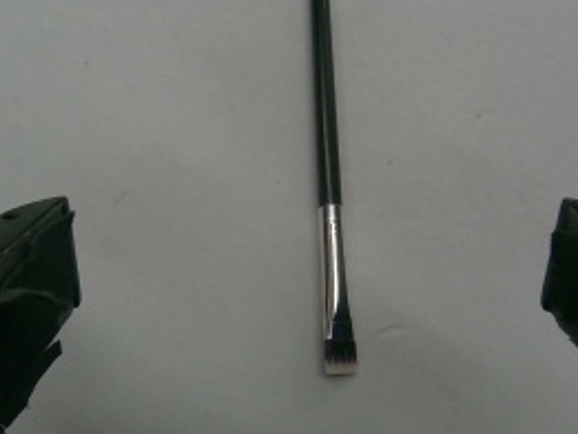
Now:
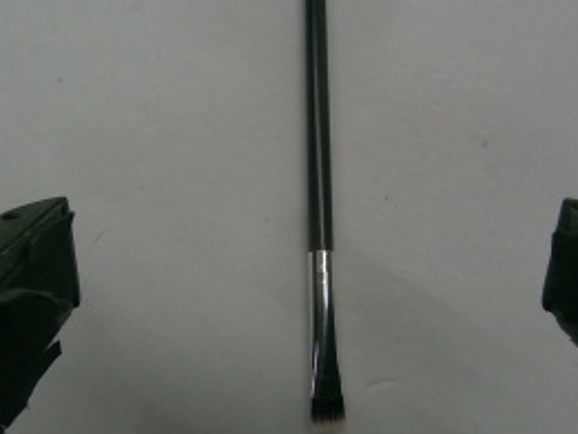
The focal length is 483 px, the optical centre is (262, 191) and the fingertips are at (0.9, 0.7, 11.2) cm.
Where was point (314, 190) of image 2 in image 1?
[322, 153]
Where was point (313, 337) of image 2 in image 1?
[324, 285]
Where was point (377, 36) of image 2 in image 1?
[377, 25]
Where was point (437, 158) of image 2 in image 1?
[437, 128]
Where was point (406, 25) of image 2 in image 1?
[403, 16]
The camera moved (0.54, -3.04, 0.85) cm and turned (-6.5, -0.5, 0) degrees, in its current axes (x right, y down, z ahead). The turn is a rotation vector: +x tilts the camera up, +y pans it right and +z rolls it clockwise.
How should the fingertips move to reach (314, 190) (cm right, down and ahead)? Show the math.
In image 1: (322, 153)
Lens distortion: small
Corrected for the turn = (322, 153) rotated by (6.5, 0.5, 0) degrees = (327, 97)
Parallax in y = 97 - 190 = -93 px
Pixels from centre = 97 - 191 = -94 px
Depth = (focal length * move down - pixels from centre * move ahead) / parallax = (483 * (-3.04) - (-94) * 0.85) / (-93) = (-1468.32 - (-79.9)) / (-93) = -1388.42 / (-93) = 14.9 cm
Right of the camera = (x - centre x) * depth / focal length = (314 - 262) * 14.9 / 483 = 1.6 cm
Down from the camera = (y - centre y) * depth / focal length = (190 - 191) * 14.9 / 483 = 0.0 cm
Offset = (right, down, depth) - fingertips = (1.6, 0.0, 14.9) - (0.9, 0.7, 11.2) = (0.7, -0.7, 3.7) cm
Between the fingers? no
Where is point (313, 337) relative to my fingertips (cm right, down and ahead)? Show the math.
In image 1: (324, 285)
Lens distortion: small
Corrected for the turn = (324, 285) rotated by (6.5, 0.5, 0) degrees = (327, 229)
Parallax in y = 229 - 337 = -108 px
Pixels from centre = 229 - 191 = 38 px
Depth = (focal length * move down - pixels from centre * move ahead) / parallax = (483 * (-3.04) - 38 * 0.85) / (-108) = (-1468.32 - 32.3) / (-108) = -1500.62 / (-108) = 13.9 cm
Right of the camera = (x - centre x) * depth / focal length = (313 - 262) * 13.9 / 483 = 1.5 cm
Down from the camera = (y - centre y) * depth / focal length = (337 - 191) * 13.9 / 483 = 4.2 cm
Offset = (right, down, depth) - fingertips = (1.5, 4.2, 13.9) - (0.9, 0.7, 11.2) = (0.6, 3.5, 2.7) cm
Between the fingers? no
